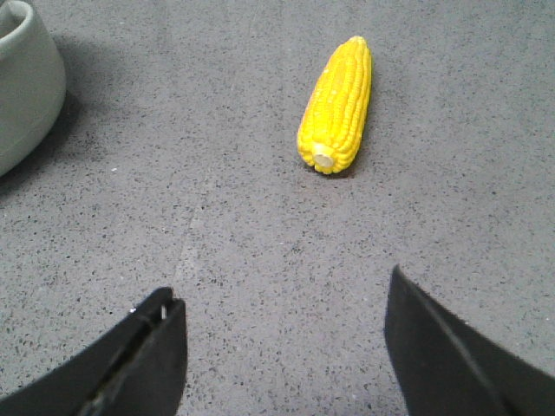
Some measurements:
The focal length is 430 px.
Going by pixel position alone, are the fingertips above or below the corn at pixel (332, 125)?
Below.
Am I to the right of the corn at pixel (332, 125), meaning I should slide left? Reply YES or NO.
NO.
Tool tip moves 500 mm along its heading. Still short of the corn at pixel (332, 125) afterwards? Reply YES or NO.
NO.
